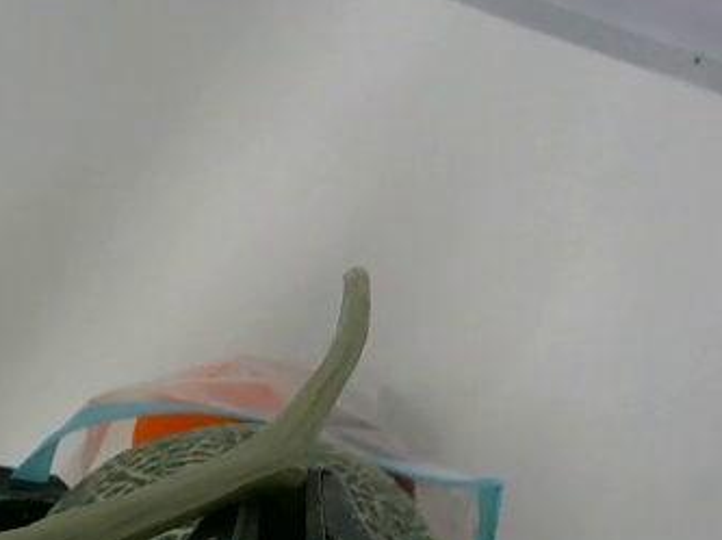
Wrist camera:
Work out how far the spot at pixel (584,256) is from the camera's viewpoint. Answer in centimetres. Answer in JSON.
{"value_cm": 51.6}
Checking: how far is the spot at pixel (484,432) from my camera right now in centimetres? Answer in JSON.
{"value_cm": 47.7}
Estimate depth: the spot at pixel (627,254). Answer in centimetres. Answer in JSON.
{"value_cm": 51.3}
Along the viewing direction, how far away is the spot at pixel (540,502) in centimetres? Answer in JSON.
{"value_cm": 45.7}
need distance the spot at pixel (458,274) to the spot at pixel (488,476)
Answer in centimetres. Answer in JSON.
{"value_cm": 12.5}
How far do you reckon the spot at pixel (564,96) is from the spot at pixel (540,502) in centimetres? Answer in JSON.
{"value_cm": 26.2}
